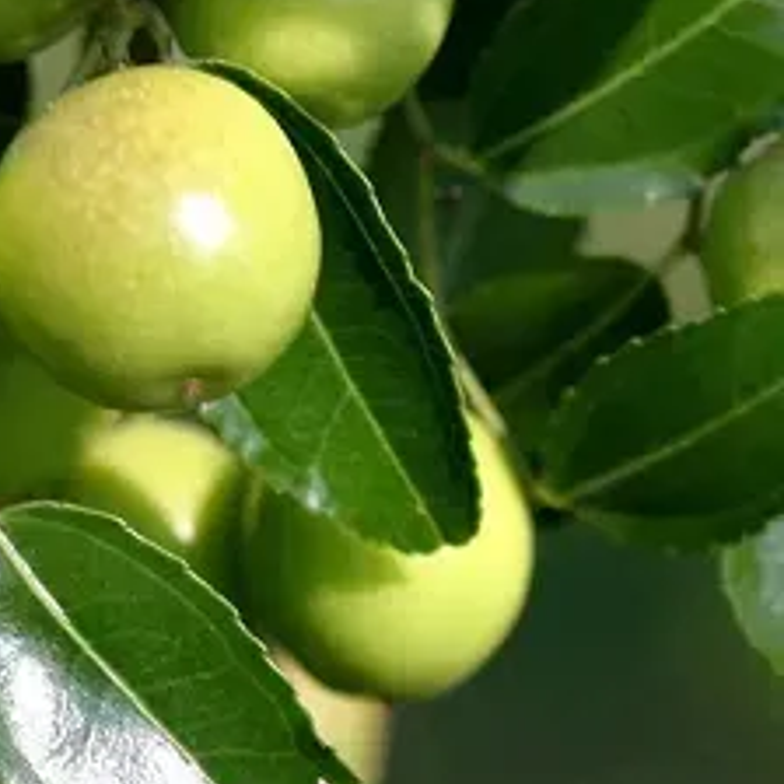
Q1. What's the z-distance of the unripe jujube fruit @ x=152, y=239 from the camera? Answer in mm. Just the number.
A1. 284

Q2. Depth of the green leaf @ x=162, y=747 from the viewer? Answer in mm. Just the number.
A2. 297

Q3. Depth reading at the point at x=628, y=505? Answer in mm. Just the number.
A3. 328

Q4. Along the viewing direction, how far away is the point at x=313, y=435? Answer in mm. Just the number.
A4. 308

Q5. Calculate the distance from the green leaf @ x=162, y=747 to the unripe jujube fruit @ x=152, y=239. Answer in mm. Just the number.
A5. 39

